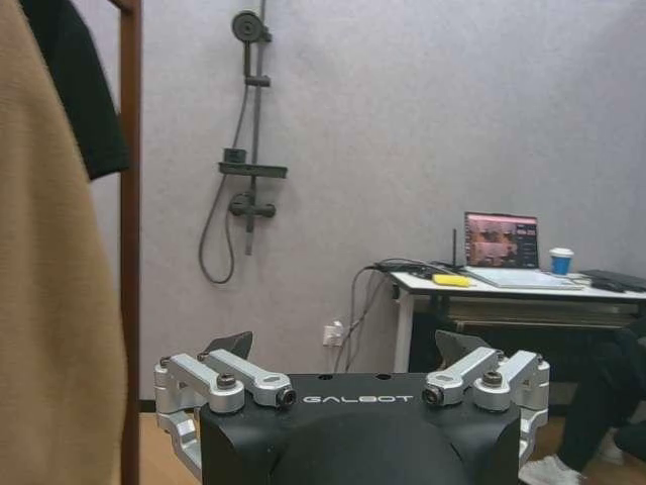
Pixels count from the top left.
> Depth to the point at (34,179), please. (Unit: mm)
342 millimeters
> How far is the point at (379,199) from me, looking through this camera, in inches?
70.2 inches
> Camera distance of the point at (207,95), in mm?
1659 millimeters
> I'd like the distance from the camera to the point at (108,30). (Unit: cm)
159.3 centimeters
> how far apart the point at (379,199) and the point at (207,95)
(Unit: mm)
856 millimeters
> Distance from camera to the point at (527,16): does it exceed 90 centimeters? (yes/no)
yes
